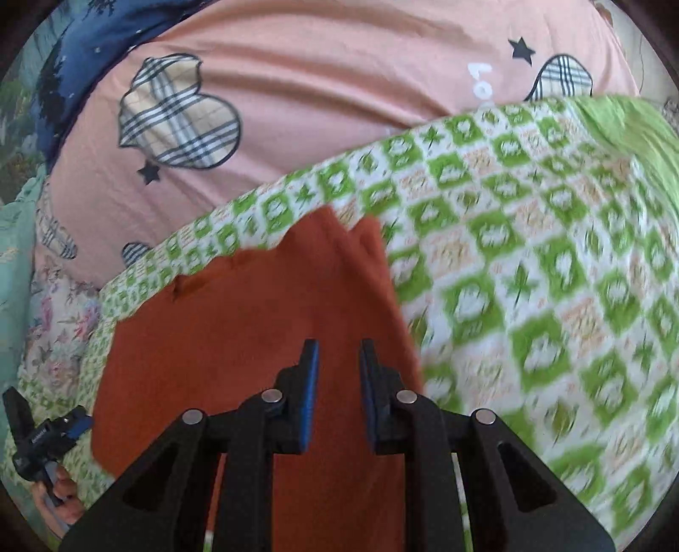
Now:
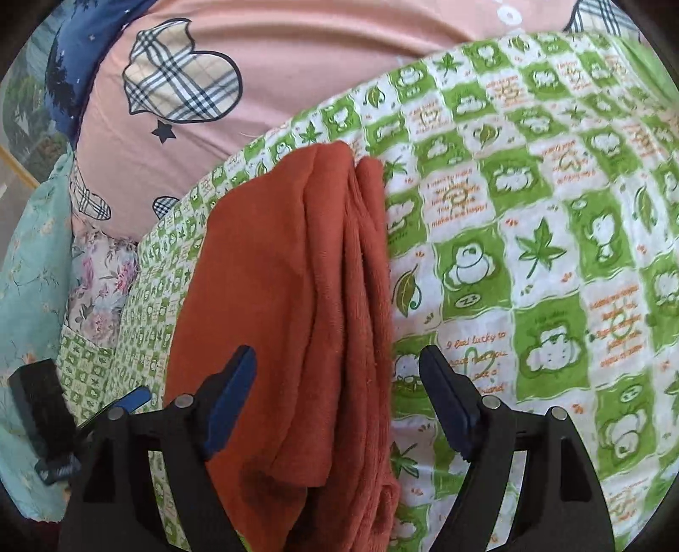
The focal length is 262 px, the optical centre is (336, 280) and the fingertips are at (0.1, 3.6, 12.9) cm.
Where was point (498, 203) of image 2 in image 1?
[485, 256]
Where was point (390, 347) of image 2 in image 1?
[417, 374]
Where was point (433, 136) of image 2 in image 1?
[423, 202]
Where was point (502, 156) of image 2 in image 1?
[483, 219]
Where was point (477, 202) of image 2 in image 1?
[469, 256]
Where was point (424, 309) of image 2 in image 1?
[437, 341]
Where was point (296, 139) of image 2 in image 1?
[290, 197]
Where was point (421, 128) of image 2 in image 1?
[410, 195]
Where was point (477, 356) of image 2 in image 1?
[487, 368]
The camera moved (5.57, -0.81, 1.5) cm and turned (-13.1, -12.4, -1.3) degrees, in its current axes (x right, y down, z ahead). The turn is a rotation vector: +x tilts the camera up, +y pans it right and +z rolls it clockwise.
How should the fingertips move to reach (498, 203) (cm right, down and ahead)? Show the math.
Same point in image 1: (485, 256)
Lens distortion: significant, but it mostly cancels in the depth
Corrected for the turn = (485, 256) rotated by (13.1, 12.4, 1.3) degrees = (585, 188)
Disparity in x = 585 - 498 = 87 px
Pixels from centre = 585 - 336 = 249 px
Depth = (focal length × move right - pixels from centre × move ahead) / disparity = (262 × 5.57 - 249 × 1.5) / 87 = (1459.34 - 373.5) / 87 = 1085.84 / 87 = 12.5 cm
Right of the camera ≈ 9.3 cm
Down from the camera ≈ -4.4 cm
From the fingertips = (right, down, depth) - fingertips = (9.3, -4.4, 12.5) - (0.1, 3.6, 12.9) = (9.2, -8.0, -0.4) cm
Between the fingers? no
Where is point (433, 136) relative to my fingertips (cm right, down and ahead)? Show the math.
Same point in image 1: (423, 202)
Lens distortion: too large to triangulate
Depth ≈ 17.0 cm
Right of the camera ≈ 7.5 cm
Down from the camera ≈ -11.1 cm
From the fingertips = (right, down, depth) - fingertips = (7.5, -11.1, 17.0) - (0.1, 3.6, 12.9) = (7.4, -14.7, 4.1) cm
Between the fingers? no
